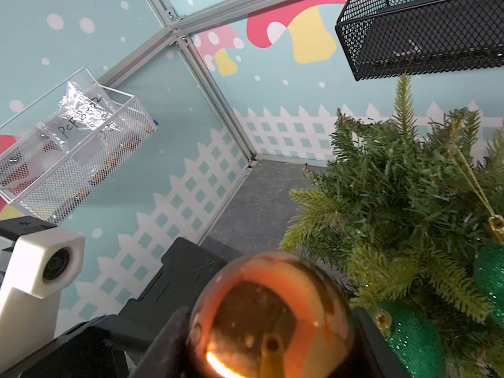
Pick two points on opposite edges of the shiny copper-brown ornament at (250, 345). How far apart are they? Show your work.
Actual span: about 4.3 cm
Opposite edges: (187, 345), (357, 345)
Span in the image = 357 - 187 = 170 px
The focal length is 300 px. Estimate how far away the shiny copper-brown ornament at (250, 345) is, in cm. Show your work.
Depth = focal length * actual span / span in the image = 300 * 4.3 / 170 = 7.6 cm
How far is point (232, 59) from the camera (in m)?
0.765
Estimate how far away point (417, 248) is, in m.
0.221
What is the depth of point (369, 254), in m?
0.195
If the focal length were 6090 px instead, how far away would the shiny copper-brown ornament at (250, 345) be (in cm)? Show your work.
Depth = focal length * actual span / span in the image = 6090 * 4.3 / 170 = 154.0 cm
